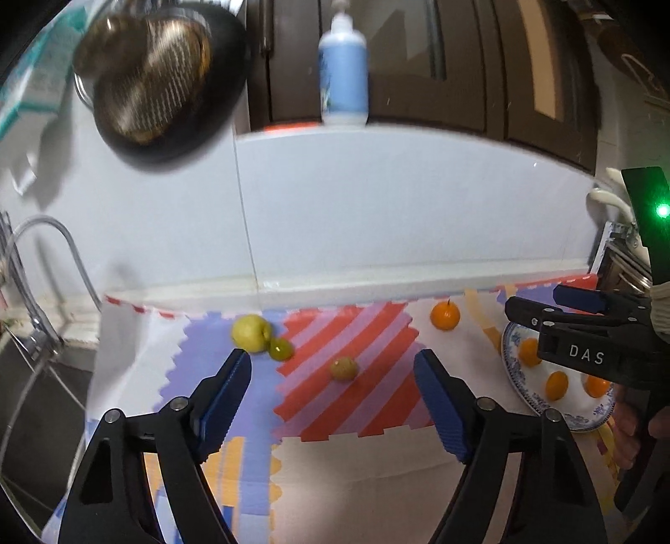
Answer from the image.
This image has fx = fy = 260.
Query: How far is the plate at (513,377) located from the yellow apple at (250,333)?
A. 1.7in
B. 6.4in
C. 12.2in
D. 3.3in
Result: C
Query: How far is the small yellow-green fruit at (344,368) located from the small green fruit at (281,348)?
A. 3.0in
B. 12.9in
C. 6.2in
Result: A
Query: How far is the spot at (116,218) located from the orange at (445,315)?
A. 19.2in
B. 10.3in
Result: A
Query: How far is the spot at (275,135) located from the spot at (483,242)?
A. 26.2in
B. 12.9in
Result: B
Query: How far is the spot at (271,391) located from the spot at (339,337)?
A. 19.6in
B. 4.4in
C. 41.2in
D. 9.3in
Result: B
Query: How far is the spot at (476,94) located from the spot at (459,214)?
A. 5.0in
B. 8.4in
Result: B
